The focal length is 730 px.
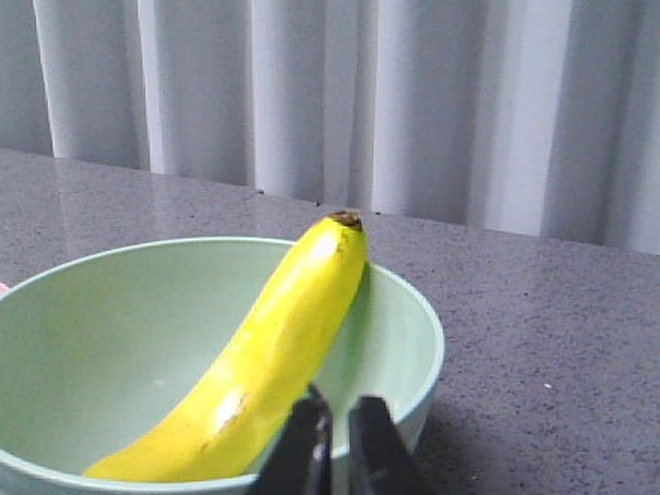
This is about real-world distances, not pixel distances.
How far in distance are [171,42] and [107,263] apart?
1.445 ft

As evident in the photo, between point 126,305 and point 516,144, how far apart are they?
407mm

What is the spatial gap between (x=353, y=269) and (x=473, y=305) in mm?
208

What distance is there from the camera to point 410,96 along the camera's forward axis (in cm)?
66.8

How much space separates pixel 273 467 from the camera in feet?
0.297

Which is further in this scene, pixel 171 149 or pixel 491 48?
pixel 171 149

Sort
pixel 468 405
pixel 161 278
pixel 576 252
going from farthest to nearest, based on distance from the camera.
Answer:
pixel 576 252 → pixel 468 405 → pixel 161 278

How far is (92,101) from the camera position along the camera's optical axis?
82.6cm

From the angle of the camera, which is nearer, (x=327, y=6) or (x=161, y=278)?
(x=161, y=278)

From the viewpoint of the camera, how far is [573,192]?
0.652 metres

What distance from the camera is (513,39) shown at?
62.7 cm

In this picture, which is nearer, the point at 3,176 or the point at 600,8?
the point at 600,8

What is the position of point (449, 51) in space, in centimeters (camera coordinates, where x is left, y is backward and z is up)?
(-10.5, -65.1, 17.3)

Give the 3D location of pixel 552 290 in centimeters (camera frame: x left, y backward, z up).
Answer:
(-16.9, -55.7, -3.2)

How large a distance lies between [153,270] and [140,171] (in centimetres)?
47.4

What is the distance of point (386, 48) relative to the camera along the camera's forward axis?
656 millimetres

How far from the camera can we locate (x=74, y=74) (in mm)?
818

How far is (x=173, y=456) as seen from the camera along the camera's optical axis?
0.299 m

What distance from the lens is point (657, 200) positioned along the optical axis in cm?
63.5

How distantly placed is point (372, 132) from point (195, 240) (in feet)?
1.174

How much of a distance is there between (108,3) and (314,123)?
9.99 inches

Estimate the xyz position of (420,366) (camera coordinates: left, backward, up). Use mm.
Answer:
(-38, -304, -50)

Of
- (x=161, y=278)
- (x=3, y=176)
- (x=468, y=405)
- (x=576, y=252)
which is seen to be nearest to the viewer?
(x=161, y=278)
